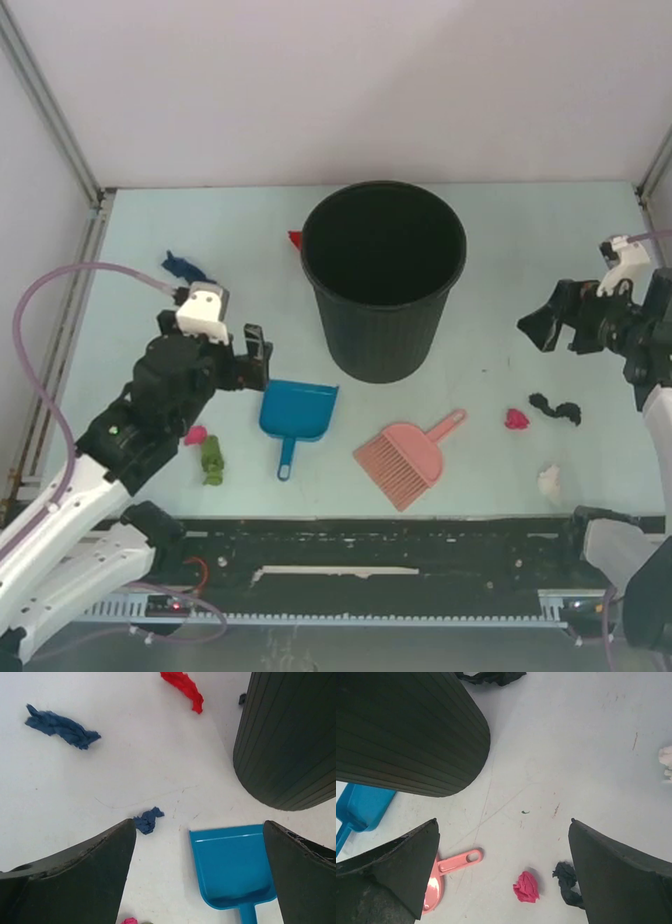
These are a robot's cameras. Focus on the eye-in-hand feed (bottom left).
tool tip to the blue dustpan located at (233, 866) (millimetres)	206
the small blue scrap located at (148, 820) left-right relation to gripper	left
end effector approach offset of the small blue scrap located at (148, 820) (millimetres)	108
